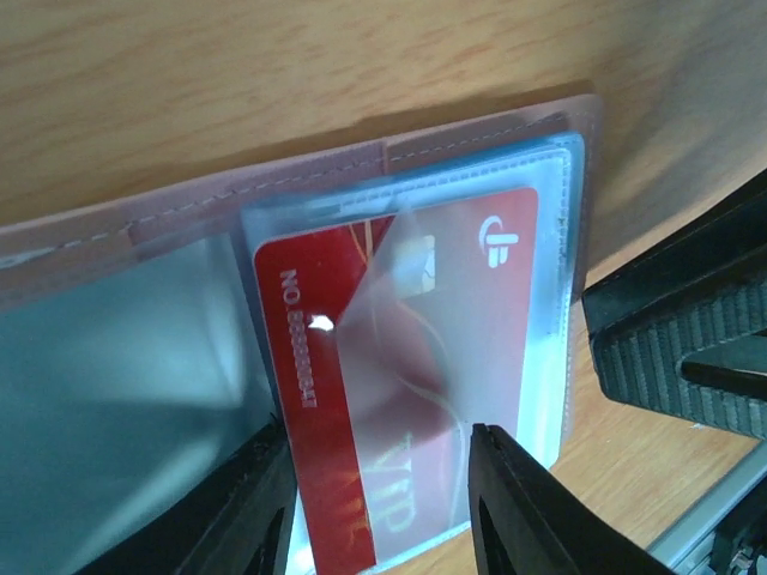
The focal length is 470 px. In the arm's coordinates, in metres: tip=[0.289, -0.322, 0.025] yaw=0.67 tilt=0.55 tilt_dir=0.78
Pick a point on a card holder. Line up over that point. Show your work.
Card holder: at (134, 383)
Going straight down, the gripper lands at: (378, 445)
Error right in the image ~ -0.042 m
Error up in the image ~ 0.022 m
Image right, in the arm's axes = (cos(yaw), sin(yaw)) = (cos(0.67), sin(0.67)) = (0.784, 0.621)
Image up, in the arm's axes = (-sin(yaw), cos(yaw)) = (-0.621, 0.784)
Move = error right * image right + error up * image up = -0.042 * (0.784, 0.621) + 0.022 * (-0.621, 0.784) = (-0.047, -0.009) m
Goal = tip + move = (0.289, -0.322) + (-0.047, -0.009) = (0.242, -0.331) m
Length of the move = sqrt((-0.047)**2 + (-0.009)**2) = 0.048 m
Already lined up (within 0.02 m)? 0.048 >= 0.02, so no
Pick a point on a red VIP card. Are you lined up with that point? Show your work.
Red VIP card: at (396, 314)
Going straight down, the gripper lands at: (378, 445)
Error right in the image ~ 0.003 m
Error up in the image ~ 0.030 m
Image right, in the arm's axes = (cos(yaw), sin(yaw)) = (cos(0.67), sin(0.67)) = (0.784, 0.621)
Image up, in the arm's axes = (-sin(yaw), cos(yaw)) = (-0.621, 0.784)
Move = error right * image right + error up * image up = 0.003 * (0.784, 0.621) + 0.030 * (-0.621, 0.784) = (-0.016, 0.025) m
Goal = tip + move = (0.289, -0.322) + (-0.016, 0.025) = (0.273, -0.297) m
Length of the move = sqrt((-0.016)**2 + 0.025**2) = 0.030 m
Lined up (within 0.02 m)? 0.030 >= 0.02, so no
